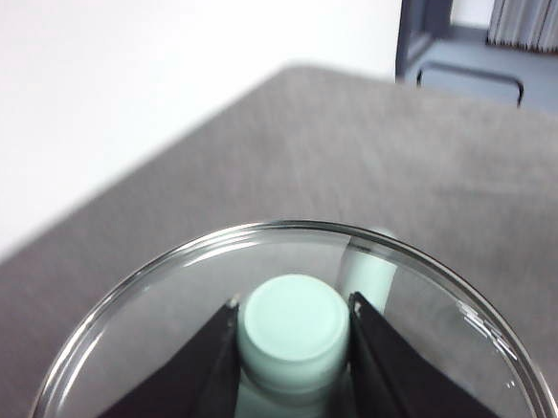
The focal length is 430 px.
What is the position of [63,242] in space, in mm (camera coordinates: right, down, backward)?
(-236, 37, -490)

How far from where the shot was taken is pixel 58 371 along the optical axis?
0.472 ft

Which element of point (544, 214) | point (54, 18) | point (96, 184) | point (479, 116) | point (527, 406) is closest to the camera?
point (527, 406)

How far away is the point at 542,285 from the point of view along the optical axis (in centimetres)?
41.1

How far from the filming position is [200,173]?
1.902 ft

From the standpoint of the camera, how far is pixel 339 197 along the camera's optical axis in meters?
0.53

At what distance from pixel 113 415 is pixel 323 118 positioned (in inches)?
25.30

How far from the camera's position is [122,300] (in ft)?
0.54

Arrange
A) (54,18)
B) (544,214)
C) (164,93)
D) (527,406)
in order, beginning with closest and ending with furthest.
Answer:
(527,406)
(54,18)
(544,214)
(164,93)

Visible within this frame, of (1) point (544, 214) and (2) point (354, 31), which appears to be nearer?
(1) point (544, 214)

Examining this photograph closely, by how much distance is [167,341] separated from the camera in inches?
6.23

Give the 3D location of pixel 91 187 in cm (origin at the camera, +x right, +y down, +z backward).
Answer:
(-23.3, -2.7, -55.1)

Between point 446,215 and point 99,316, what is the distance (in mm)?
424

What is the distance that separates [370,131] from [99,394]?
0.56 m

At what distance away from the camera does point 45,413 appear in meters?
0.13

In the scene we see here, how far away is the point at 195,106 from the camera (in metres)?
0.67

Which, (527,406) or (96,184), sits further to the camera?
(96,184)

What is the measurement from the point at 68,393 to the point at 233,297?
0.06 metres

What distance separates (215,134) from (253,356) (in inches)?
22.73

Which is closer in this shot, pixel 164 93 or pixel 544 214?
pixel 544 214

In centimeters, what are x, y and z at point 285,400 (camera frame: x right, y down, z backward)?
(0.2, 4.7, -10.7)

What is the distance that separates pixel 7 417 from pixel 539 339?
1.431 ft

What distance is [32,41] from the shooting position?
1.424 ft
